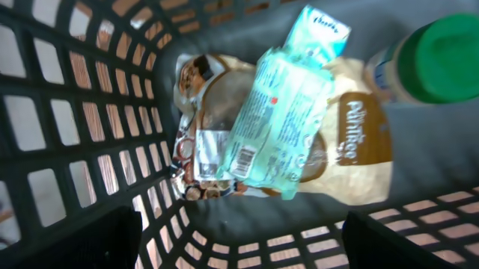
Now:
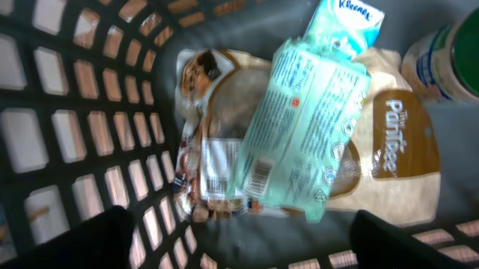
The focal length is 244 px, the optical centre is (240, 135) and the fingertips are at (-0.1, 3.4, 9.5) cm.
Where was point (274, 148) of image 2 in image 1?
[256, 138]
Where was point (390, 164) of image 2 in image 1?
[350, 153]
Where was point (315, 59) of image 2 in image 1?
[290, 66]
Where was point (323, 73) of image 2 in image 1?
[296, 78]
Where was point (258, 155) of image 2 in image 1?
[243, 143]
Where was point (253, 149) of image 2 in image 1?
[238, 139]
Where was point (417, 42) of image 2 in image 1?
[376, 53]
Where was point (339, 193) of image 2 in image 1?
[310, 177]
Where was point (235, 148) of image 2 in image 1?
[224, 138]
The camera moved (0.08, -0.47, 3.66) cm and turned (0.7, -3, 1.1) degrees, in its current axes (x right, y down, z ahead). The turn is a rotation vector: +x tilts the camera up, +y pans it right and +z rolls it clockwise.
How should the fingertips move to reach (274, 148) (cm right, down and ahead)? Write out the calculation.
Same point in image 1: (256, 138)
Lens distortion: small
Corrected for the turn = (256, 138) rotated by (-0.7, 3, -1.1) degrees = (269, 141)
Disparity in y = 141 - 148 = -7 px, too small to triangulate
Depth ≈ 16.9 cm
Right of the camera = (x - centre x) · depth / focal length = (274 - 240) · 16.9 / 244 = 2.4 cm
Down from the camera = (y - centre y) · depth / focal length = (148 - 135) · 16.9 / 244 = 0.9 cm
Offset = (right, down, depth) - fingertips = (2.4, 0.9, 16.9) - (-0.1, 3.4, 9.5) = (2.5, -2.5, 7.4) cm
Is that point where the fingertips would close? no
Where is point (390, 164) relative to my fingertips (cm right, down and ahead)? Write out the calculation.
Same point in image 1: (350, 153)
Lens distortion: small
Corrected for the turn = (350, 153) rotated by (-0.7, 3, -1.1) degrees = (366, 154)
Disparity in x = 366 - 390 = -24 px
Pixels from centre = 366 - 240 = 126 px
Depth = (focal length · move right - pixels from centre · move ahead) / disparity = (244 · 0.08 - 126 · 3.66) / (-24) = (19.52 - 461.16) / (-24) = -441.64 / (-24) = 18.4 cm
Right of the camera = (x - centre x) · depth / focal length = (390 - 240) · 18.4 / 244 = 11.3 cm
Down from the camera = (y - centre y) · depth / focal length = (164 - 135) · 18.4 / 244 = 2.2 cm
Offset = (right, down, depth) - fingertips = (11.3, 2.2, 18.4) - (-0.1, 3.4, 9.5) = (11.4, -1.2, 8.9) cm
Is that point where the fingertips would close? no
